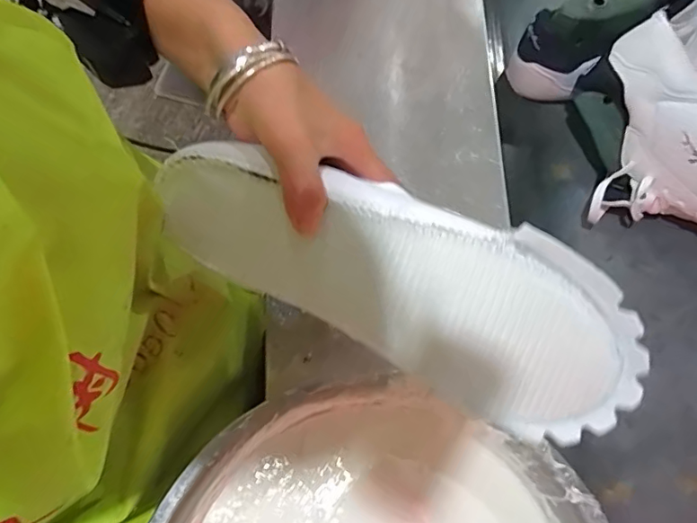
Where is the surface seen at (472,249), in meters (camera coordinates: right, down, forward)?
(0.067, -0.007, 0.280)

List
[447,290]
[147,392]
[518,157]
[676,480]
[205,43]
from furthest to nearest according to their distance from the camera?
1. [518,157]
2. [676,480]
3. [147,392]
4. [205,43]
5. [447,290]

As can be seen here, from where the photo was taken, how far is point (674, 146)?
0.48 m

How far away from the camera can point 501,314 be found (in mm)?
283

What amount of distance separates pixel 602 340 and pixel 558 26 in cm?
38.5

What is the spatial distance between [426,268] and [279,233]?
89 mm

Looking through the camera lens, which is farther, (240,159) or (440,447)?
(440,447)

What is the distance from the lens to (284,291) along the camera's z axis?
0.32 meters

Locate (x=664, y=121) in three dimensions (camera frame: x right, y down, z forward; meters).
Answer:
(0.295, -0.130, 0.475)

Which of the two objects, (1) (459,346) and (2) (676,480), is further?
(2) (676,480)

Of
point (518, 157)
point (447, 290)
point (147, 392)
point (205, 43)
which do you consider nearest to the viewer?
point (447, 290)

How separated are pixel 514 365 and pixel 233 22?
261 millimetres

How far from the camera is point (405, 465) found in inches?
15.87

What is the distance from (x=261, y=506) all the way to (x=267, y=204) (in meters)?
0.24

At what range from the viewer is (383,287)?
11.74 inches

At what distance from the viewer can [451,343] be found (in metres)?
0.29

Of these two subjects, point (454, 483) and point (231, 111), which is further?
point (454, 483)

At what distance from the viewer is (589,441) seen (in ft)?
1.52

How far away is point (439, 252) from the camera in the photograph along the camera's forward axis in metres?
0.28

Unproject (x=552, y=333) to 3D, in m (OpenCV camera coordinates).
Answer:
(0.112, 0.040, 0.280)

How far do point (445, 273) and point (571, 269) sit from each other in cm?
6.7

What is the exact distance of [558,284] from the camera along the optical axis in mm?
277

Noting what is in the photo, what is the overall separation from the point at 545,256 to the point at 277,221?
0.502 feet
